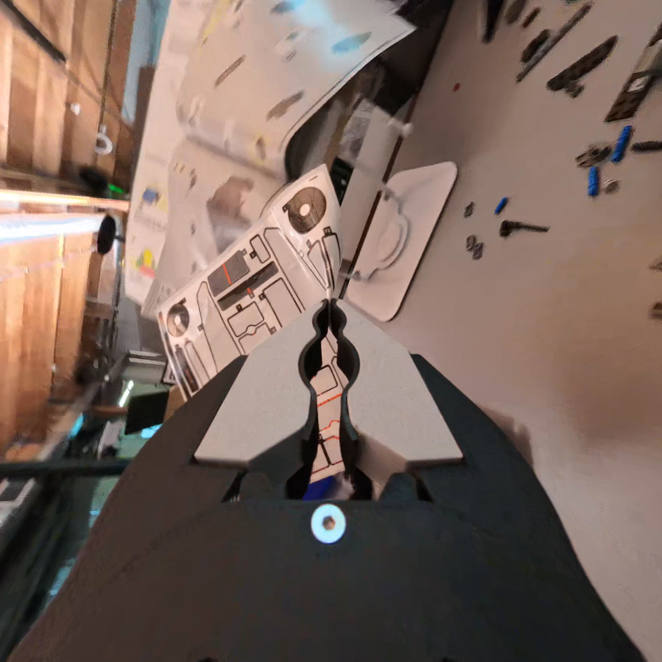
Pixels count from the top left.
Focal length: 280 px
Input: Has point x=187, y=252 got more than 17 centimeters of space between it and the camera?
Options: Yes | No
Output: Yes
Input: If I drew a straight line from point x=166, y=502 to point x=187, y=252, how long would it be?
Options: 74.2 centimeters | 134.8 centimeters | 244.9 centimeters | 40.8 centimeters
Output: 40.8 centimeters
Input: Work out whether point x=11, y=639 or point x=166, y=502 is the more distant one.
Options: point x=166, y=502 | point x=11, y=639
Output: point x=11, y=639
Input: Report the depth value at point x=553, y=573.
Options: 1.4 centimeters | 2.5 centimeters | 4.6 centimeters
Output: 4.6 centimeters
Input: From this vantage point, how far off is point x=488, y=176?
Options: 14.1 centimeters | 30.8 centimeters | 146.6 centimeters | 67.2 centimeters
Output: 30.8 centimeters
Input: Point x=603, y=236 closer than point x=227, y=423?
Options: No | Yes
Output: No
